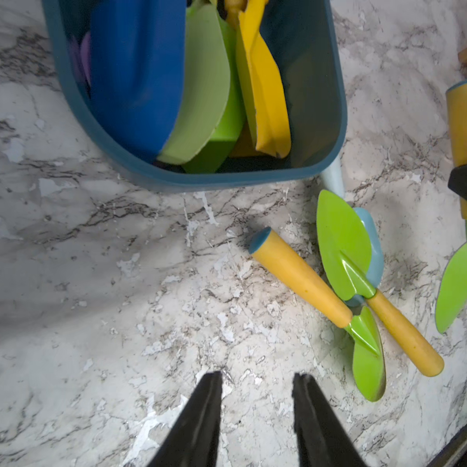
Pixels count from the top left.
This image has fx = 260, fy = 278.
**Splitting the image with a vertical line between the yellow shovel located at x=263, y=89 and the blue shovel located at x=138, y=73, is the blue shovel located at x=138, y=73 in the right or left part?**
left

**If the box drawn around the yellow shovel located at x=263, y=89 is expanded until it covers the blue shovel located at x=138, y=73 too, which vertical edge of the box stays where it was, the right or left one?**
right

